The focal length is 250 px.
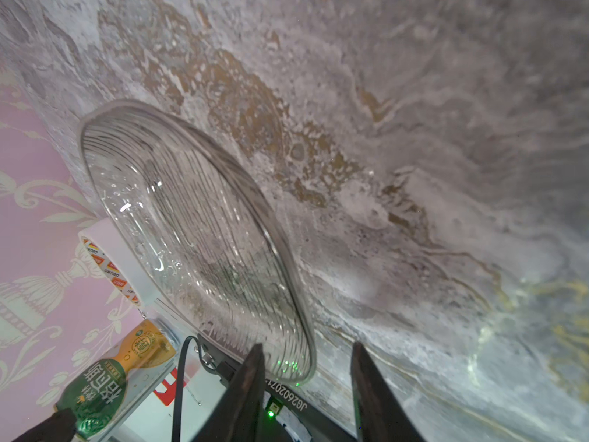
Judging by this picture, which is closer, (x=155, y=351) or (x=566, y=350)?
(x=566, y=350)

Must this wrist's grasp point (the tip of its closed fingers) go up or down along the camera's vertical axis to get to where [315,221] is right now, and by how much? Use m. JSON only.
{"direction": "up", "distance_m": 0.048}

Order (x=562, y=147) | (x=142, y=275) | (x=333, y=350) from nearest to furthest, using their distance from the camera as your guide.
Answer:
(x=562, y=147) → (x=333, y=350) → (x=142, y=275)

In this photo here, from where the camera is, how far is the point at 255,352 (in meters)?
0.088

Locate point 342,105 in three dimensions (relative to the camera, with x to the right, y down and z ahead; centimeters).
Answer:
(1.3, -2.8, 6.3)

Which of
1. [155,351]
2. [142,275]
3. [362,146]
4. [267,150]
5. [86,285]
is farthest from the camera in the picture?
[86,285]

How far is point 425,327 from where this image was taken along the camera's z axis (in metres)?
0.086

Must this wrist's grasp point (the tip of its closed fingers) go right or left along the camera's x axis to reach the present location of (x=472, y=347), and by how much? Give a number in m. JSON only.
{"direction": "right", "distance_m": 0.054}

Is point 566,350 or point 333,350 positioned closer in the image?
point 566,350

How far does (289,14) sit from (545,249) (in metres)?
0.079

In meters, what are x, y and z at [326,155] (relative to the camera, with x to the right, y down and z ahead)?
(0.010, -0.018, 0.074)

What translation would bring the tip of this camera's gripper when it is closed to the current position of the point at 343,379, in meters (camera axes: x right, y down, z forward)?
(0.025, 0.036, 0.047)

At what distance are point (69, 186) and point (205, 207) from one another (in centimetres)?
29.1

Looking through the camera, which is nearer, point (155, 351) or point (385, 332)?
point (385, 332)

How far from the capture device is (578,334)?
2.29 inches

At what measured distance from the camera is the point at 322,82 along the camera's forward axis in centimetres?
6.3

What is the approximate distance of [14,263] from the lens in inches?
11.50

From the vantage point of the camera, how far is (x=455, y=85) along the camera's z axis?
4.8cm

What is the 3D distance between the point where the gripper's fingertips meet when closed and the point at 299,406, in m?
0.132

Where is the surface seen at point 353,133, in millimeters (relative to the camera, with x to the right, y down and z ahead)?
(16, -22, 65)

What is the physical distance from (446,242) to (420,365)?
0.059m

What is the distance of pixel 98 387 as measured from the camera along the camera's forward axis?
28.6cm

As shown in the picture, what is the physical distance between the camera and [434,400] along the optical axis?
10.5cm

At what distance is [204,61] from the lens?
0.082m

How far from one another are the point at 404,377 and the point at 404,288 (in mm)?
51

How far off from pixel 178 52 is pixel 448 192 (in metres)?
0.096

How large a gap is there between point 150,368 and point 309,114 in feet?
1.197
